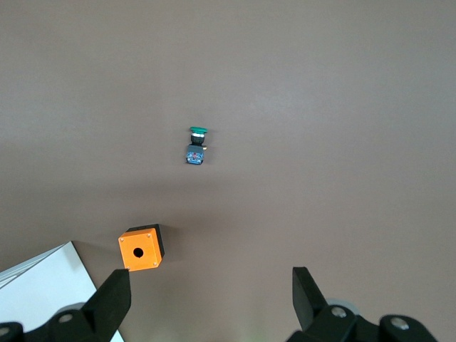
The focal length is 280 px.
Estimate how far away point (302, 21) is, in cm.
57.8
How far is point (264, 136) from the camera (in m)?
0.612
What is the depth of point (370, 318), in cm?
67.2
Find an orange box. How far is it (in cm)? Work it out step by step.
Location: (141, 245)
Endpoints: (121, 252), (162, 244)
Size in pixels = √((162 - 121)² + (252 - 244)²) = 42 px
Actual size ≈ 8.6 cm
Depth = focal length × actual size / size in pixels = 280 × 8.6 / 42 = 57.3 cm
